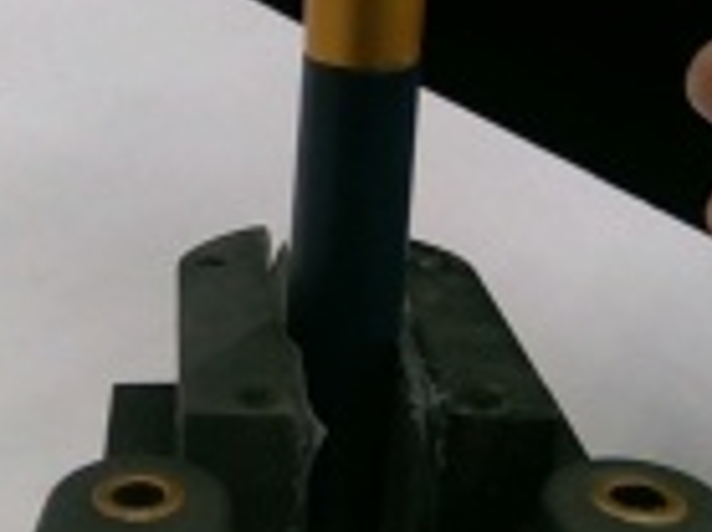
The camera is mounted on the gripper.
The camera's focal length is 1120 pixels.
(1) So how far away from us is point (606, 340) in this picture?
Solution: 0.384 m.
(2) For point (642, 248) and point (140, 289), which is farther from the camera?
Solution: Point (642, 248).
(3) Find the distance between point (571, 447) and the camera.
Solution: 0.084 m.
